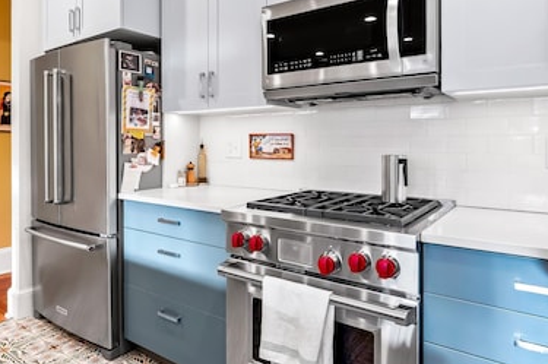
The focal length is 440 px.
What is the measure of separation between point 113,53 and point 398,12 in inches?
58.1

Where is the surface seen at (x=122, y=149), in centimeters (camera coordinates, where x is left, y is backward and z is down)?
(87, -243, -18)

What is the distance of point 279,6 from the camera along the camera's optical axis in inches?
82.7

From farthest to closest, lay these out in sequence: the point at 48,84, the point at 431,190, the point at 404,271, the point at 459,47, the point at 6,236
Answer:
1. the point at 6,236
2. the point at 48,84
3. the point at 431,190
4. the point at 459,47
5. the point at 404,271

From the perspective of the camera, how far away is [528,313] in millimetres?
1343

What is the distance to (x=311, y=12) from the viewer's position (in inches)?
79.1

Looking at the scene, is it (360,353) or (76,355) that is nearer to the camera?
(360,353)

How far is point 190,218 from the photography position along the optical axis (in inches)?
83.1

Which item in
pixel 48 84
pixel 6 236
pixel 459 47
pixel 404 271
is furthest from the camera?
pixel 6 236

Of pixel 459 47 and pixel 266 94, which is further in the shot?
pixel 266 94

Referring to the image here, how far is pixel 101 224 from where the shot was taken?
2405 millimetres

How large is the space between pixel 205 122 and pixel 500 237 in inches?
77.4

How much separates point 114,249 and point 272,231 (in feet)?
3.76

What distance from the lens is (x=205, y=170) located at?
2.90m

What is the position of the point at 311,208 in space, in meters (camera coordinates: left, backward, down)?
(-0.14, -1.75, 0.10)

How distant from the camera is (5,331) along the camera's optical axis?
2.71 meters

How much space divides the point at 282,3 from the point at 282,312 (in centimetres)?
140

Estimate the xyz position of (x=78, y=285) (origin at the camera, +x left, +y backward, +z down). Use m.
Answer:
(1.19, -2.55, 0.63)

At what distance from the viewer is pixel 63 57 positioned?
8.41 feet

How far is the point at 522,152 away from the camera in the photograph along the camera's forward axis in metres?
1.93

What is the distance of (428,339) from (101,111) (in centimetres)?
193

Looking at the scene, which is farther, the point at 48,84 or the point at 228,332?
the point at 48,84

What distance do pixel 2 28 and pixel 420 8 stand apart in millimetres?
3750
